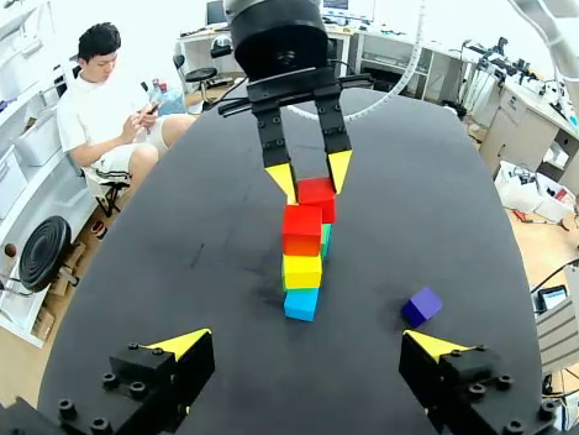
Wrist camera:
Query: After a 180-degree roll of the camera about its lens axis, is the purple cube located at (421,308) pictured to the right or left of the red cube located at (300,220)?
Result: left
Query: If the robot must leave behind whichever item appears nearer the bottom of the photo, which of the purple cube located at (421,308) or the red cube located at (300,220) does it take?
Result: the red cube
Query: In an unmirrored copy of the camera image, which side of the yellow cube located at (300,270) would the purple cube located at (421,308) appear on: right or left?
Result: right
